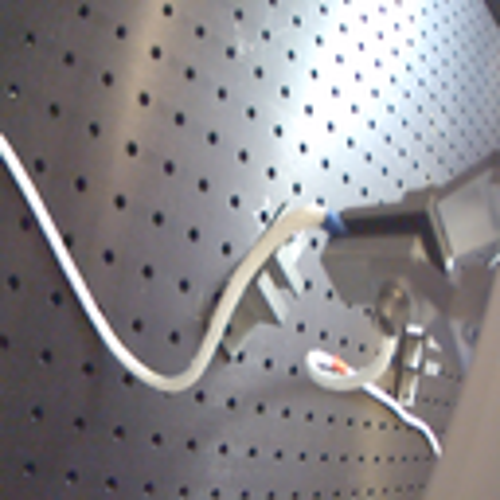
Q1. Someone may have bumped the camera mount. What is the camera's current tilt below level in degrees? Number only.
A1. 56

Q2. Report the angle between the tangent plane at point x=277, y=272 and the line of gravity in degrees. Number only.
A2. 2

